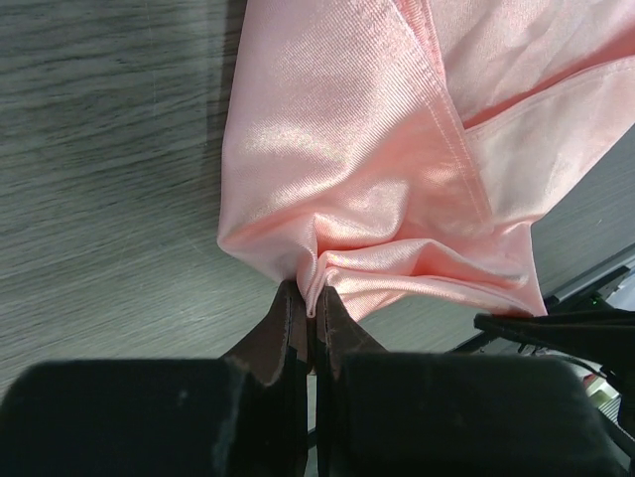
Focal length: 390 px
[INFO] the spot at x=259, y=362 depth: 73 mm
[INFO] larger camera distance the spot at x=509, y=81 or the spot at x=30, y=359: the spot at x=509, y=81
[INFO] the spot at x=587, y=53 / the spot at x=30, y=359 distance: 257 mm
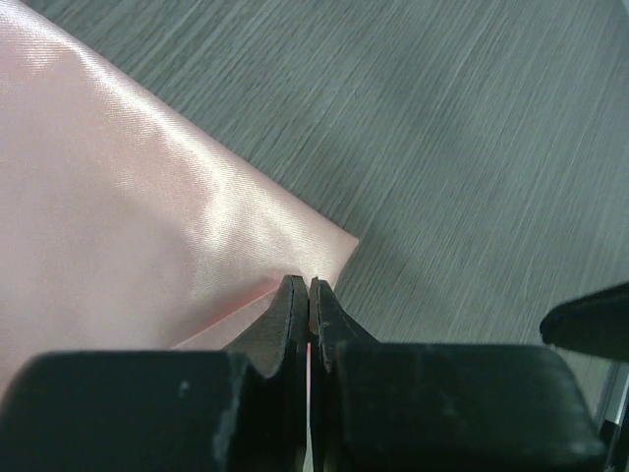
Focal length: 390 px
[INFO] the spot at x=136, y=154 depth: 134 mm
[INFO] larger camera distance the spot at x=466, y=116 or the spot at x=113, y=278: the spot at x=466, y=116
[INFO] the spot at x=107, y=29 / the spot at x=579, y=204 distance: 332 mm
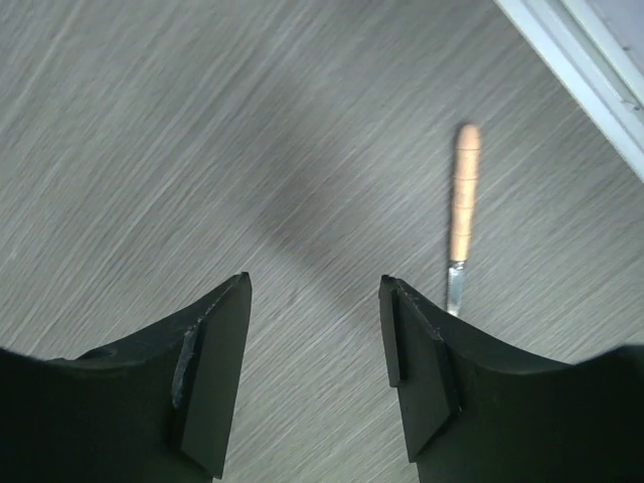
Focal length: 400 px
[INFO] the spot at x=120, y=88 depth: 215 mm
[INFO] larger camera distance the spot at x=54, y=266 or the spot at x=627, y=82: the spot at x=54, y=266
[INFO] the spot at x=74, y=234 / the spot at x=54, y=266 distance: 27 mm
